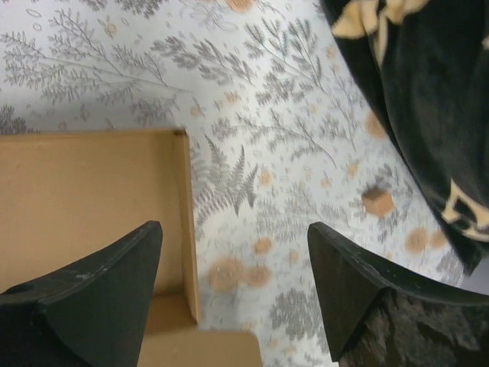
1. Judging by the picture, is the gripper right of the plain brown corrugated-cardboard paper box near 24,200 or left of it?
Right.
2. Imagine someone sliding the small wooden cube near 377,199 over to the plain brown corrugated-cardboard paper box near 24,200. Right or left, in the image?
Left.
